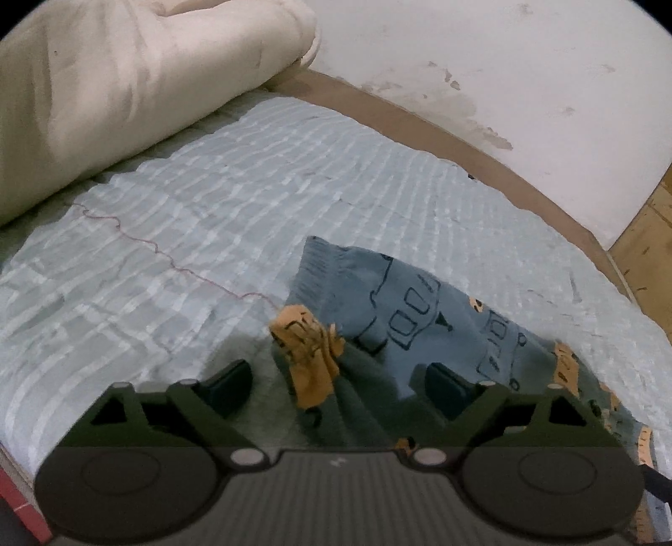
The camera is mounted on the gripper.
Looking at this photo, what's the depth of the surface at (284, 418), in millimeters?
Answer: About 135 millimeters
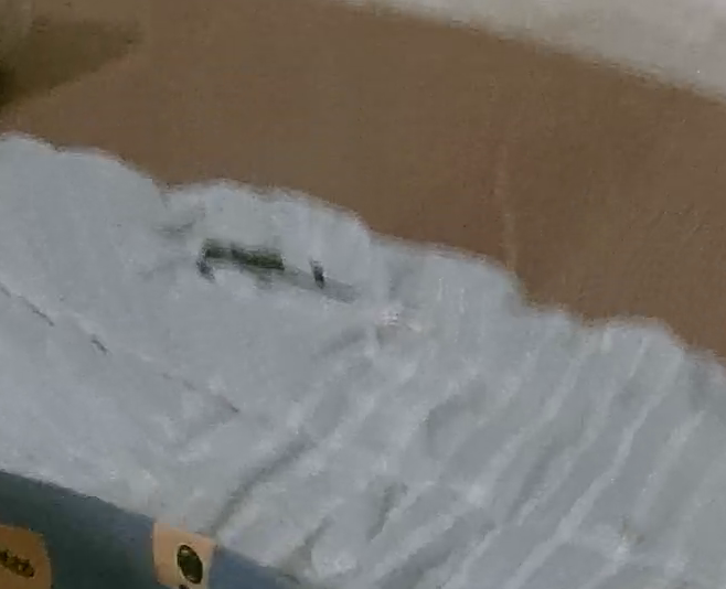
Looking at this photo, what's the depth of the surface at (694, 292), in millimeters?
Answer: About 533 millimeters
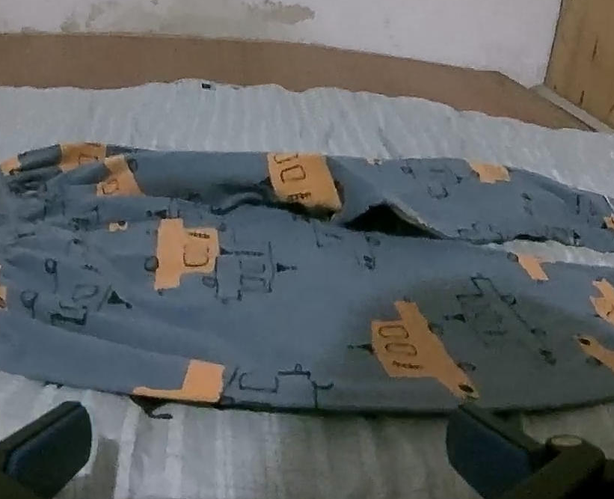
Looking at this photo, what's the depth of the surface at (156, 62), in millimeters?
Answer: About 1087 millimeters
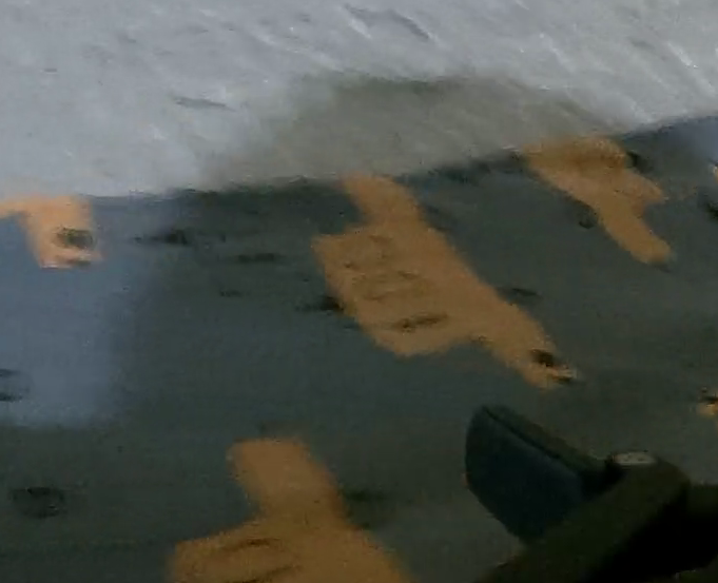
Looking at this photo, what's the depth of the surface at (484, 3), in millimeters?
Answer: About 427 millimeters
